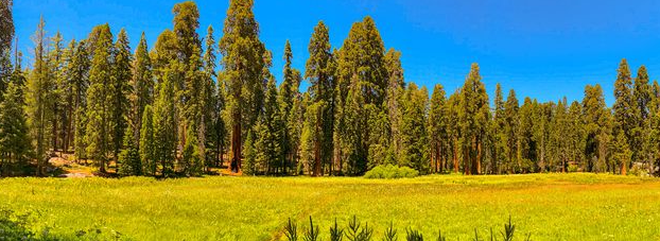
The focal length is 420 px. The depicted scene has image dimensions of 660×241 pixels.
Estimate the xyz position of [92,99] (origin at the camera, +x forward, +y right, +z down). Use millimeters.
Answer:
(51979, -26642, -2306)

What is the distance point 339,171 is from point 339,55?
15452 mm

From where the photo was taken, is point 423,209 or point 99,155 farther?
point 99,155

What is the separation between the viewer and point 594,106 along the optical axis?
69.8m

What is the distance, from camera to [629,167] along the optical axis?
205 feet

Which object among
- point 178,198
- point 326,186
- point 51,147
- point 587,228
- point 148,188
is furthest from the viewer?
point 51,147

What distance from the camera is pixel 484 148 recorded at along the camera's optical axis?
243 ft

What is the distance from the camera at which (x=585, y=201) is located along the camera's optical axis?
19049 millimetres

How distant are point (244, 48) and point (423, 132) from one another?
27.7 metres

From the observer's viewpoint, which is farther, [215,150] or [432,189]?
[215,150]

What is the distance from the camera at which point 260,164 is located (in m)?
54.7

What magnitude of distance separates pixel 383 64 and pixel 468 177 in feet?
67.5

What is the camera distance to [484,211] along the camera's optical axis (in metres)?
16.3

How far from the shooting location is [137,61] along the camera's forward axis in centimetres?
5520

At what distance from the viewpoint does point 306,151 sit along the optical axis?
51399 millimetres

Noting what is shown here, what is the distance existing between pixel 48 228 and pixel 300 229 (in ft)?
20.7

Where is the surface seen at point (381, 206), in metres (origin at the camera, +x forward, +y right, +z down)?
(18.52, 2.34, 3.82)

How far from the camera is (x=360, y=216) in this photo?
15894 millimetres

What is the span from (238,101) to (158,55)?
14.2 metres

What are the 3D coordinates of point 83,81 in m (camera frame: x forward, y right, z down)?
(63.32, -33.62, -5.29)

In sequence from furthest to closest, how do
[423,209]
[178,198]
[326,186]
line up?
[326,186] > [178,198] > [423,209]

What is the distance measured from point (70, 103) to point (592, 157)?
86.4 m

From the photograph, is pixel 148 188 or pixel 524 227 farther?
pixel 148 188
